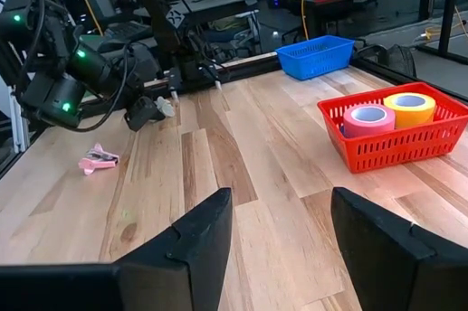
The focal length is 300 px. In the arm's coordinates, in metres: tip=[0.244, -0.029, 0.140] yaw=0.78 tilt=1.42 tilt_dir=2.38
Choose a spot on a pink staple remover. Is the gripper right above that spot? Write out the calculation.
Pink staple remover: pixel (99, 160)
Going straight down, the gripper lands: below the picture
Gap right in the picture ≈ -0.292 m
Gap up in the picture ≈ 0.317 m
Picture right, in the arm's axes = (cos(yaw), sin(yaw)) = (cos(0.78), sin(0.78)) = (0.711, 0.703)
Picture up, in the arm's axes = (-sin(yaw), cos(yaw)) = (-0.703, 0.711)
Move = gap right × picture right + gap up × picture up = -0.292 × (0.711, 0.703) + 0.317 × (-0.703, 0.711) = (-0.430, 0.020) m
New position = tip + move = (0.244, -0.029) + (-0.430, 0.020) = (-0.186, -0.009) m
Length of the move = √((-0.430)² + 0.020²) = 0.430 m
Lined up (within 0.02 m)? 0.430 ≥ 0.02, so no
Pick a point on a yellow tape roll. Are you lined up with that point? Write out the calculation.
Yellow tape roll: pixel (412, 106)
Going straight down, the gripper lands: below the picture
Gap right in the picture ≈ 0.172 m
Gap up in the picture ≈ 0.265 m
Picture right, in the arm's axes = (cos(yaw), sin(yaw)) = (cos(0.78), sin(0.78)) = (0.711, 0.703)
Picture up, in the arm's axes = (-sin(yaw), cos(yaw)) = (-0.703, 0.711)
Move = gap right × picture right + gap up × picture up = 0.172 × (0.711, 0.703) + 0.265 × (-0.703, 0.711) = (-0.064, 0.309) m
New position = tip + move = (0.244, -0.029) + (-0.064, 0.309) = (0.180, 0.280) m
Length of the move = √((-0.064)² + 0.309²) = 0.316 m
Lined up (within 0.02 m)? 0.316 ≥ 0.02, so no
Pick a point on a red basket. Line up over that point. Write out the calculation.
Red basket: pixel (416, 143)
Going straight down, the gripper lands: below the picture
Gap right in the picture ≈ 0.155 m
Gap up in the picture ≈ 0.211 m
Picture right, in the arm's axes = (cos(yaw), sin(yaw)) = (cos(0.78), sin(0.78)) = (0.711, 0.703)
Picture up, in the arm's axes = (-sin(yaw), cos(yaw)) = (-0.703, 0.711)
Move = gap right × picture right + gap up × picture up = 0.155 × (0.711, 0.703) + 0.211 × (-0.703, 0.711) = (-0.038, 0.259) m
New position = tip + move = (0.244, -0.029) + (-0.038, 0.259) = (0.206, 0.230) m
Length of the move = √((-0.038)² + 0.259²) = 0.262 m
Lined up already (within 0.02 m)? 0.262 ≥ 0.02, so no
